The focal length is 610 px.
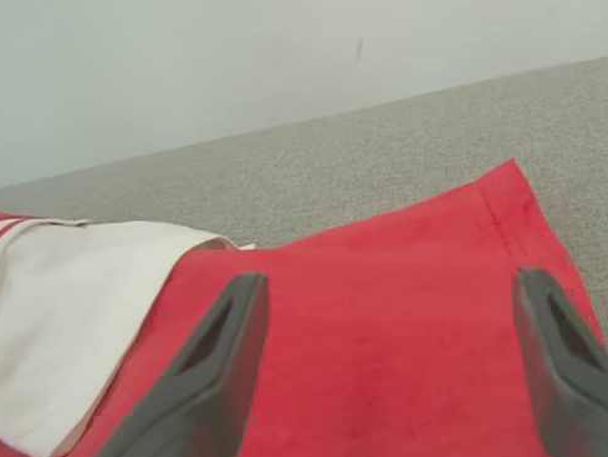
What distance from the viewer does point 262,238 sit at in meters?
0.296

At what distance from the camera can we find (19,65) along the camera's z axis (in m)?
0.675

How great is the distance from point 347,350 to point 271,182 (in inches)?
7.13

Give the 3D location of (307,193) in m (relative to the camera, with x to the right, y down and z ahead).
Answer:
(0.004, -0.018, 0.323)

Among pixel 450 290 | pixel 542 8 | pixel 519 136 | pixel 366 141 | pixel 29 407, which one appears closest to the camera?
pixel 450 290

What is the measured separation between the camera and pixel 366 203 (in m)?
0.291

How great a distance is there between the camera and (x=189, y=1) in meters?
0.596

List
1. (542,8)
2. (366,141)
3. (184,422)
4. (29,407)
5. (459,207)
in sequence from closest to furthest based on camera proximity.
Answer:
(184,422) → (29,407) → (459,207) → (366,141) → (542,8)

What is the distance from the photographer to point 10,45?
66.5 centimetres

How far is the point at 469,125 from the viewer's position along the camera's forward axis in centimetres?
34.0

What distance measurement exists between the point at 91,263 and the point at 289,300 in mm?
85

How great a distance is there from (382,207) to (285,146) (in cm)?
13.4

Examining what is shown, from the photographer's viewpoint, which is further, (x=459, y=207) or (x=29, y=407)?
(x=459, y=207)

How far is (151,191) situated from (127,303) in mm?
177

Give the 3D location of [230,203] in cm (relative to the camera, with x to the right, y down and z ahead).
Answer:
(-3.7, -1.3, 34.3)

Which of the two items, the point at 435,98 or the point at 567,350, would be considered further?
the point at 435,98

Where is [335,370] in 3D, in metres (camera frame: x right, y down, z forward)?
(0.010, 0.042, 0.181)

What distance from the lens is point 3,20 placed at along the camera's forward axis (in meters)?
0.654

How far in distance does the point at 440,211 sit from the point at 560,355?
6.45 inches

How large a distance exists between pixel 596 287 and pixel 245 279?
141 millimetres

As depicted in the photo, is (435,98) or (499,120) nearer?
(499,120)

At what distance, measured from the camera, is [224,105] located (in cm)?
64.1

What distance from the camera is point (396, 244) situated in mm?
241
